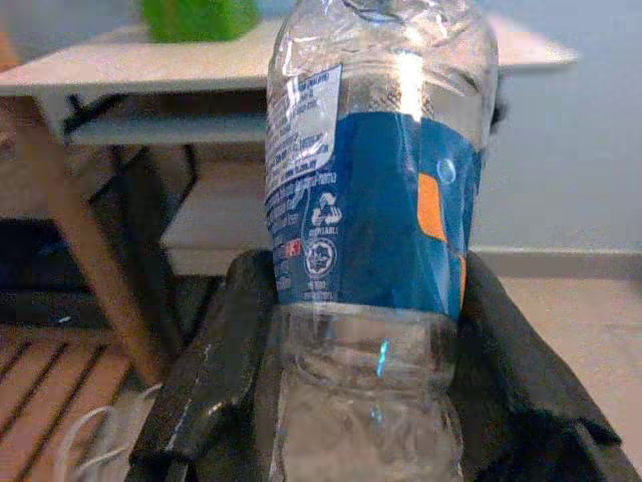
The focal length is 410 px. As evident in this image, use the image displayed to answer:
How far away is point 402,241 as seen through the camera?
6.5 cm

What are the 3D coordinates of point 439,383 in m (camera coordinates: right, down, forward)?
(0.020, 0.025, 0.070)

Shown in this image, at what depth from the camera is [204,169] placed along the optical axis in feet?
3.20

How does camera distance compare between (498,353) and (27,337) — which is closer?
(498,353)

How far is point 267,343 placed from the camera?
0.222 ft

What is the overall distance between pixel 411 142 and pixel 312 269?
0.089ft

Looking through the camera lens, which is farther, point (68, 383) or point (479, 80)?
point (68, 383)

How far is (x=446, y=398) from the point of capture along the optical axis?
72mm

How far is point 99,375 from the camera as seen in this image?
32.34 inches

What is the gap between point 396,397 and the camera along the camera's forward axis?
6.9 centimetres

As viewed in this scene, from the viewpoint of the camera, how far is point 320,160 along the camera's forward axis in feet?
0.23

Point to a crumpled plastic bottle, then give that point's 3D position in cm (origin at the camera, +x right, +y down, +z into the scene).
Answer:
(371, 201), at (0.8, -0.6, 6.6)

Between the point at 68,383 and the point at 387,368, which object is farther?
the point at 68,383

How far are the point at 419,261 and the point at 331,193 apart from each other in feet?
0.06

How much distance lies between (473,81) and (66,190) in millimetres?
673

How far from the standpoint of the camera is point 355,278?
2.59 inches

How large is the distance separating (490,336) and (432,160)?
30 mm

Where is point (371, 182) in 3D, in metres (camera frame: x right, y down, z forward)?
(0.008, -0.010, 0.067)
